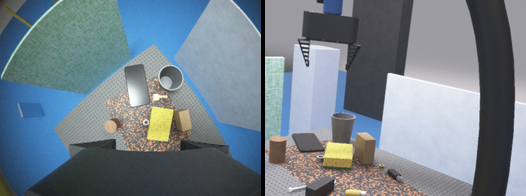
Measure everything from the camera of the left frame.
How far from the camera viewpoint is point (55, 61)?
0.478 metres

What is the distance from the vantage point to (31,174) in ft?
3.971

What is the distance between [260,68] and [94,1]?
2.493ft

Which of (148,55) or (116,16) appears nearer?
(148,55)

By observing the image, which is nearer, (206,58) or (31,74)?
(31,74)

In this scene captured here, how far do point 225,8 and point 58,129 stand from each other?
0.885 m

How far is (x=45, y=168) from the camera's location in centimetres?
116.9

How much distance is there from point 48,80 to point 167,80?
24.31 inches

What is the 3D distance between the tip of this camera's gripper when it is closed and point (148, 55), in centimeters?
34.7

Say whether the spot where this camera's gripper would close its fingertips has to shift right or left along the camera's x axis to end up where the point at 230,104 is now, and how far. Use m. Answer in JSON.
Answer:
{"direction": "right", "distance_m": 0.713}

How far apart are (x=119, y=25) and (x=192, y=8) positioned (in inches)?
49.37

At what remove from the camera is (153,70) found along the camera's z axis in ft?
1.337

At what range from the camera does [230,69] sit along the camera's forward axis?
0.474 m

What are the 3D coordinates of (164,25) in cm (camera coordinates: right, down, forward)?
(36.1, -80.8, 108.1)

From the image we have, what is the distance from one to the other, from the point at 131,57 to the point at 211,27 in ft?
2.602

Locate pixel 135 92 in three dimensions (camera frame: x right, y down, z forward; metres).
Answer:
(0.016, -0.018, 0.402)

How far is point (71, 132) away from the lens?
0.432 m

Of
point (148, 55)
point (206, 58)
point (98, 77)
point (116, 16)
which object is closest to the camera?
point (148, 55)

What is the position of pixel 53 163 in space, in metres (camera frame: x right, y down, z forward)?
(-1.043, 0.851, 1.153)

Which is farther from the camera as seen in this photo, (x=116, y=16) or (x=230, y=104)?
(x=230, y=104)

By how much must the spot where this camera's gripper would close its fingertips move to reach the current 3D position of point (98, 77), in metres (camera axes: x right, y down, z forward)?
(-0.311, -0.246, 0.841)

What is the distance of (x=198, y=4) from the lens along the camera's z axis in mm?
1046

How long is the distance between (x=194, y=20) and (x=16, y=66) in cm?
166.1

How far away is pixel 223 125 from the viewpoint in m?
0.955

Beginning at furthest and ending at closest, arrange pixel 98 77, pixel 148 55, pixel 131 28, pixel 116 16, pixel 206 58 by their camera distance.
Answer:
pixel 131 28
pixel 98 77
pixel 206 58
pixel 116 16
pixel 148 55

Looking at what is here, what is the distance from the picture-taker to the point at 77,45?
1.661 feet
